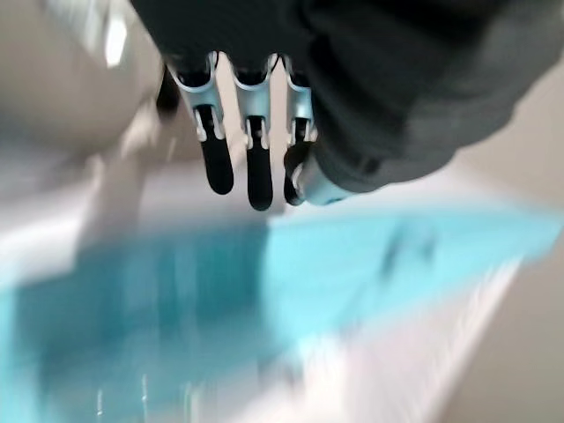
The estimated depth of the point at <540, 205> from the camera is 404 mm.
